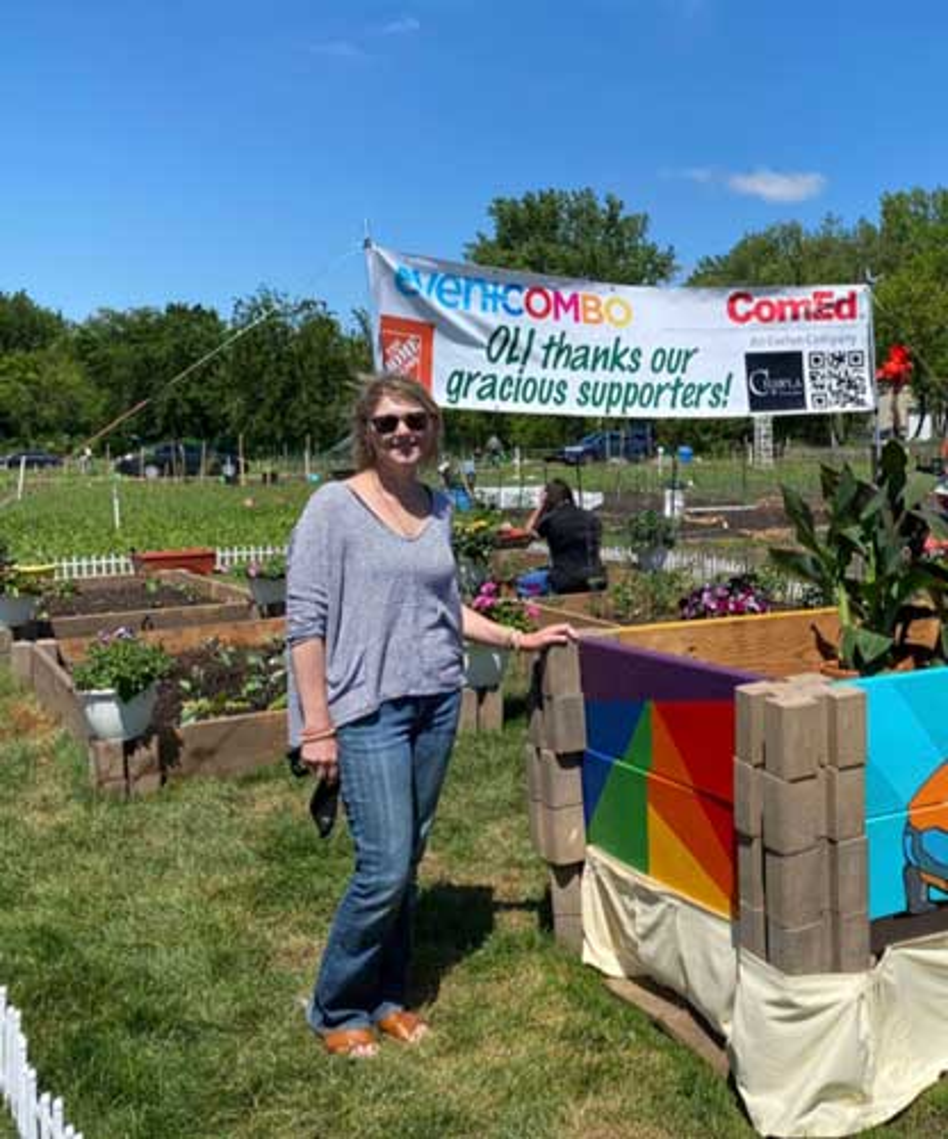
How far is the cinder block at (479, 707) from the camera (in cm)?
639.1
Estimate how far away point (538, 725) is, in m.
3.472
